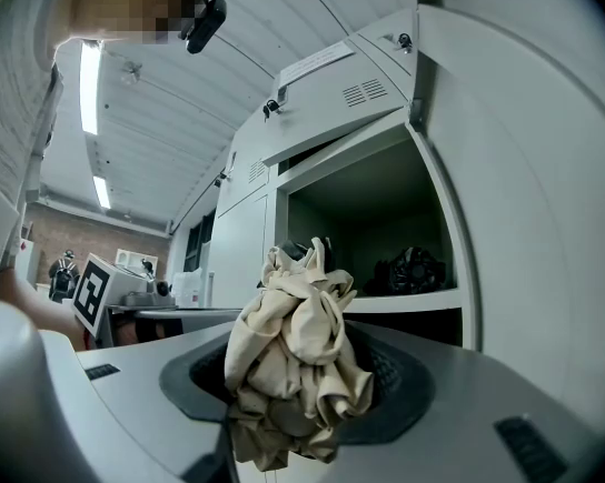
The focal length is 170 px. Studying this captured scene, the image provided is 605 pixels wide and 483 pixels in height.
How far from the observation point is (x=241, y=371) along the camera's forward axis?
0.069 meters

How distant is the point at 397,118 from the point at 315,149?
0.142 metres

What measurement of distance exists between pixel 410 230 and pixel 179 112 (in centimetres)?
232.3

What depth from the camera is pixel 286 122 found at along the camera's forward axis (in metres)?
0.278

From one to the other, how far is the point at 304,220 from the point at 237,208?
0.183 m

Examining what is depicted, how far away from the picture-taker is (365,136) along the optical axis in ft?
0.657

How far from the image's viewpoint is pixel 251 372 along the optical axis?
2.89 inches

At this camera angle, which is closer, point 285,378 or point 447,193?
point 285,378

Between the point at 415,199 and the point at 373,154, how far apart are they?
0.624 ft

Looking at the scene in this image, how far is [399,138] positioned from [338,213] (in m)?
0.246

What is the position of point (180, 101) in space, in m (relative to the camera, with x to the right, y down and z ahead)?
(-1.262, -1.454, 1.191)

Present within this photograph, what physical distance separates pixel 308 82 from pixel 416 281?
1.461 feet

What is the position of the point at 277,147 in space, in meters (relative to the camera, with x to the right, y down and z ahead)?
(-0.044, -0.166, 0.269)

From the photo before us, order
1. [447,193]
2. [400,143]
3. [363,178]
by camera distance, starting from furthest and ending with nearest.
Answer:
[363,178] → [400,143] → [447,193]

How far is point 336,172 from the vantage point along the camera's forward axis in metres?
0.256

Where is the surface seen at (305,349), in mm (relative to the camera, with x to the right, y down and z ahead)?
(2, 53, 75)

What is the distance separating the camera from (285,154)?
10.42 inches

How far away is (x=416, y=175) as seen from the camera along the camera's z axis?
25.0 cm

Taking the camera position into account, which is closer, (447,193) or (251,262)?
(447,193)

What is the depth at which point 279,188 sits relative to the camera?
1.010 ft

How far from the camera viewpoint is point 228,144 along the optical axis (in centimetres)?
186.4

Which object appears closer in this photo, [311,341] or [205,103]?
[311,341]

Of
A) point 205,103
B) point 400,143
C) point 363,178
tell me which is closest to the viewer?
point 400,143
